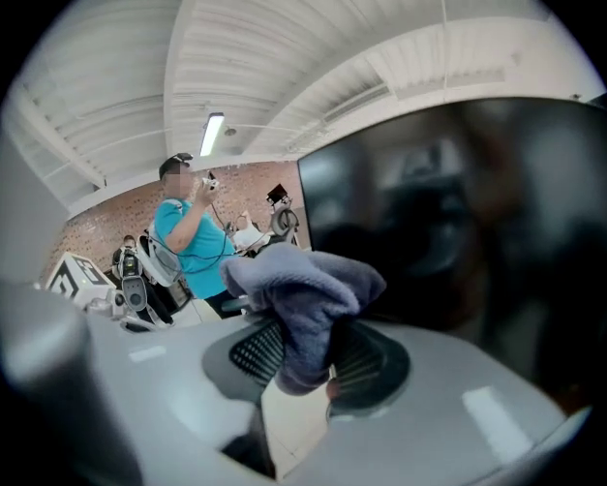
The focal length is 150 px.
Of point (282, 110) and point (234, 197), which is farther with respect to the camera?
point (234, 197)

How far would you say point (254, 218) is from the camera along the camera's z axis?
135.18 inches

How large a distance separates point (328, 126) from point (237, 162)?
2.251 m

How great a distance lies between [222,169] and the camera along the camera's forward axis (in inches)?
114.37

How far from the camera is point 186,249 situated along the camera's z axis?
29.05 inches

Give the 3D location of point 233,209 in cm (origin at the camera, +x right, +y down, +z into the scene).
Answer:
(-160.8, -76.3, 313.2)

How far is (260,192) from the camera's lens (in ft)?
11.544

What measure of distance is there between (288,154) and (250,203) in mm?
1977

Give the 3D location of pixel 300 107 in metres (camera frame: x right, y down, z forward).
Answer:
(-0.074, -2.494, 2.097)

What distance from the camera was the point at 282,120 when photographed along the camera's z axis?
240.3 centimetres

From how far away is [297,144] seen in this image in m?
3.552

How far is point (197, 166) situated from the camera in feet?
8.325

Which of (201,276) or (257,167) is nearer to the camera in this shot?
(201,276)

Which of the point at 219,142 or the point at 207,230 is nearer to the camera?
the point at 207,230

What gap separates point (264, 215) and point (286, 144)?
216.3cm

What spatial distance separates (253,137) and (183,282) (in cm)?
333.8

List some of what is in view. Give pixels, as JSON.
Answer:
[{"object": "grey-blue cloth", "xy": [306, 297]}]

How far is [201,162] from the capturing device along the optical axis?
2575 mm
